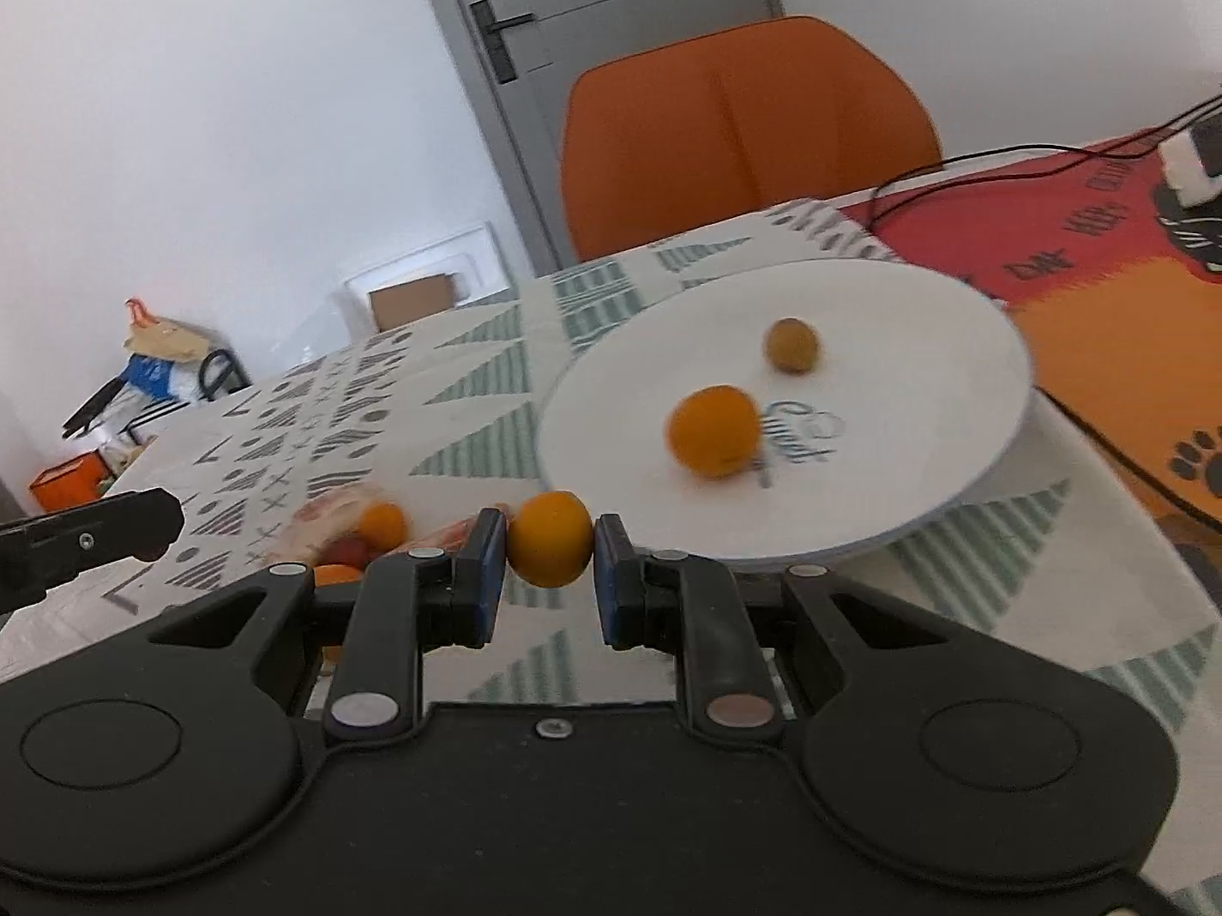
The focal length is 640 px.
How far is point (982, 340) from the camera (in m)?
0.220
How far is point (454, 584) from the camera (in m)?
0.098
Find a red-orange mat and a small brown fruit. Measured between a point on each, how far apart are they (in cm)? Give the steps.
Red-orange mat: at (1094, 287), depth ≈ 26.9 cm
Small brown fruit: at (791, 343), depth ≈ 28.9 cm
Offset in the image plane ≈ 20.3 cm
Depth offset = 28.9 - 26.9 = 2.0 cm
Total distance = √(offset in the image plane² + depth offset²) = √(20.3² + 2.0²) = 20.4 cm
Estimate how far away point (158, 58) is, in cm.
145.7
